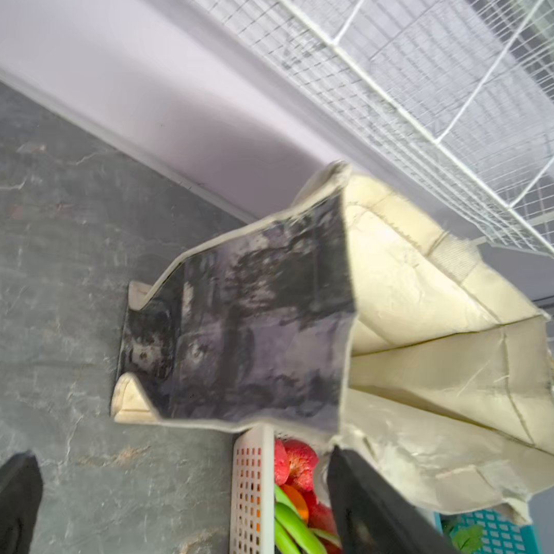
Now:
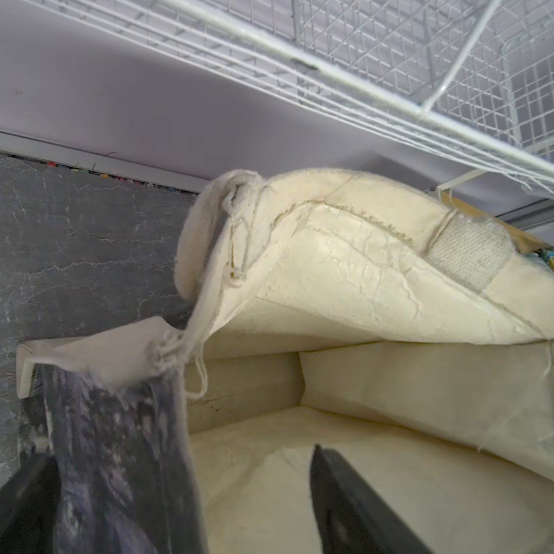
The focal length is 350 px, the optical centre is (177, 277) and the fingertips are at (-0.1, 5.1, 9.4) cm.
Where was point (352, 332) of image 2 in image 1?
[369, 335]
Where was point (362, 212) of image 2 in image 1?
[392, 223]
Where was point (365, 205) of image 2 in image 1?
[395, 217]
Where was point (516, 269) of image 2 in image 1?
[482, 270]
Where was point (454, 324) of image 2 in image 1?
[443, 310]
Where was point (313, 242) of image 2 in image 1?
[359, 239]
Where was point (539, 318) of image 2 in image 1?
[496, 307]
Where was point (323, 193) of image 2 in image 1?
[373, 201]
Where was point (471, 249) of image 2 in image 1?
[456, 254]
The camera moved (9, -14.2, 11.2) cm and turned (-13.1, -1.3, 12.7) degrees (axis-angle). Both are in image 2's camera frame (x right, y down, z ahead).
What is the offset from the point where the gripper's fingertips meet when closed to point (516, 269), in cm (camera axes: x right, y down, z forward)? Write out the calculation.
Match in image 1: (482, 270)
Lens distortion: small
Without the rotation = (482, 270) rotated by (13.1, 1.3, -12.7) degrees = (495, 113)
Parallax in y = 113 - 269 = -156 px
Pixels from centre = 113 - 277 = -164 px
Depth = (focal length * move down - pixels from centre * move ahead) / parallax = (350 * (-14.2) - (-164) * 11.2) / (-156) = (-4970 - (-1836.8)) / (-156) = -3133.2 / (-156) = 20.1 cm
Right of the camera = (x - centre x) * depth / focal length = (516 - 177) * 20.1 / 350 = 19.5 cm
Down from the camera = (y - centre y) * depth / focal length = (269 - 277) * 20.1 / 350 = -0.5 cm
From the fingertips = (right, down, depth) - fingertips = (19.5, -0.5, 20.1) - (-0.1, 5.1, 9.4) = (19.6, -5.6, 10.7) cm
Would the fingertips close on that exact spot? no
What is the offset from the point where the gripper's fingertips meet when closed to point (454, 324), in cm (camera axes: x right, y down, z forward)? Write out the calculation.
Match in image 1: (443, 310)
Lens distortion: small
Without the rotation = (443, 310) rotated by (13.1, 1.3, -12.7) degrees = (454, 167)
Parallax in y = 167 - 324 = -157 px
Pixels from centre = 167 - 277 = -110 px
Depth = (focal length * move down - pixels from centre * move ahead) / parallax = (350 * (-14.2) - (-110) * 11.2) / (-157) = (-4970 - (-1232)) / (-157) = -3738 / (-157) = 23.8 cm
Right of the camera ~ 18.9 cm
Down from the camera ~ 3.0 cm
From the fingertips = (right, down, depth) - fingertips = (18.9, 3.0, 23.8) - (-0.1, 5.1, 9.4) = (19.0, -2.1, 14.4) cm
Would the fingertips close on that exact spot? no
